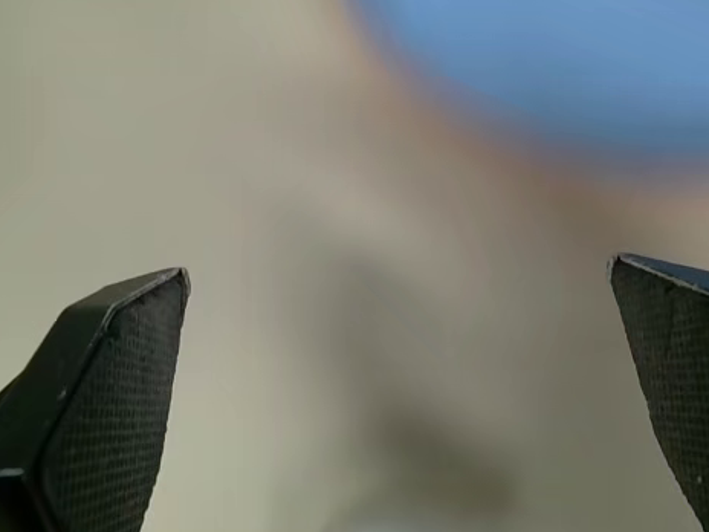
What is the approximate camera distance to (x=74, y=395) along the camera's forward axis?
0.062 meters

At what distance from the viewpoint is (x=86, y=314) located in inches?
2.86

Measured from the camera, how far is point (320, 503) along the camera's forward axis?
0.520ft

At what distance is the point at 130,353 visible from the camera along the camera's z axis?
7.6 cm

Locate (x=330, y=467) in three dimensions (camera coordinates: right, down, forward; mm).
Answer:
(-6, 54, 162)

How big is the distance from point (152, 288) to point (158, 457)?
24 mm

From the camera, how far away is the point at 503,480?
15.1 cm

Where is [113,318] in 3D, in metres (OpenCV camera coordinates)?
(-0.029, 0.006, 0.073)

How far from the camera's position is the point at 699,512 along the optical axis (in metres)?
0.078

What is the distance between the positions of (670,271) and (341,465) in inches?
4.10

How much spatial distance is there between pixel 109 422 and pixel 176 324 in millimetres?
29

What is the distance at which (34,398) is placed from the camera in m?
0.062

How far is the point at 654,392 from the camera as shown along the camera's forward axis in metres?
0.089

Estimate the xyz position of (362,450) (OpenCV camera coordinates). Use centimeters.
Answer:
(0.2, 5.0, 16.4)

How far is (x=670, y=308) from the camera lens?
3.31 inches
